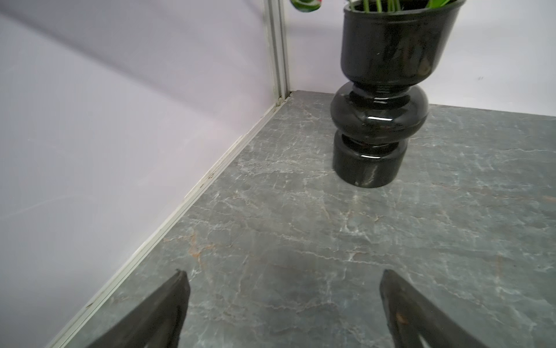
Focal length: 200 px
**What left-right shift would put the TCP in line with the black vase at [376, 120]?
1) right 4.0 inches
2) left 4.0 inches**
1) right 4.0 inches

**Report the distance the black vase at [376, 120] lies ahead of the fingertips along the gripper's heading.
1) 11.2 inches
2) 5.6 inches
3) 22.4 inches
4) 2.8 inches**
2) 5.6 inches

**Tell me whether the hand should shift up or down, as the wrist camera sees it, to point at the black vase at [376, 120].
1) down
2) up**
2) up

